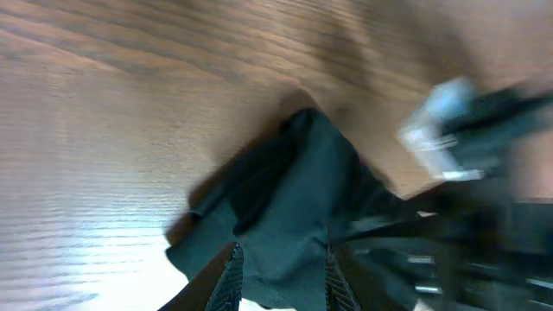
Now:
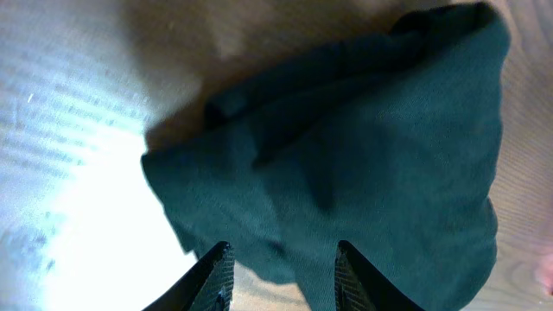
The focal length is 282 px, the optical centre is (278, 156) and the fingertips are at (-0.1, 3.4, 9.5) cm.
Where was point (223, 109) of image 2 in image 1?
[197, 211]
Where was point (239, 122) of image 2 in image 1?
[213, 210]
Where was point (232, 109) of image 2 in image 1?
[201, 211]
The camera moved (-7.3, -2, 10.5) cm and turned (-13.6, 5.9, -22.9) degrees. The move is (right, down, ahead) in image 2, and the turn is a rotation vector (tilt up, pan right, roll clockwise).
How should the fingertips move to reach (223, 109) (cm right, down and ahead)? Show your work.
In image 1: (197, 211)
Lens distortion: small
With the camera's turn undone = (197, 211) rotated by (13.6, -5.9, 22.9) degrees = (163, 103)
Shift in x = 163 - 223 = -60 px
Pixels from centre = 163 - 278 = -115 px
Depth = (focal length * move right - pixels from centre * move ahead) / shift = (282 * (-7.3) - (-115) * 10.5) / (-60) = (-2058.6 - (-1207.5)) / (-60) = -851.1 / (-60) = 14.2 cm
Right of the camera = (x - centre x) * depth / focal length = (223 - 278) * 14.2 / 282 = -2.8 cm
Down from the camera = (y - centre y) * depth / focal length = (109 - 156) * 14.2 / 282 = -2.4 cm
Offset = (right, down, depth) - fingertips = (-2.8, -2.4, 14.2) - (-0.1, 3.4, 9.5) = (-2.7, -5.8, 4.7) cm
Would the fingertips close on that exact spot? no
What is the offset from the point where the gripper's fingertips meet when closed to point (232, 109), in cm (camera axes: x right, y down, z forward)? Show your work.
In image 1: (201, 211)
Lens distortion: small
With the camera's turn undone = (201, 211) rotated by (13.6, -5.9, 22.9) degrees = (167, 105)
Shift in x = 167 - 232 = -65 px
Pixels from centre = 167 - 278 = -111 px
Depth = (focal length * move right - pixels from centre * move ahead) / shift = (282 * (-7.3) - (-111) * 10.5) / (-65) = (-2058.6 - (-1165.5)) / (-65) = -893.1 / (-65) = 13.7 cm
Right of the camera = (x - centre x) * depth / focal length = (232 - 278) * 13.7 / 282 = -2.2 cm
Down from the camera = (y - centre y) * depth / focal length = (109 - 156) * 13.7 / 282 = -2.3 cm
Offset = (right, down, depth) - fingertips = (-2.2, -2.3, 13.7) - (-0.1, 3.4, 9.5) = (-2.1, -5.7, 4.2) cm
Would the fingertips close on that exact spot? no
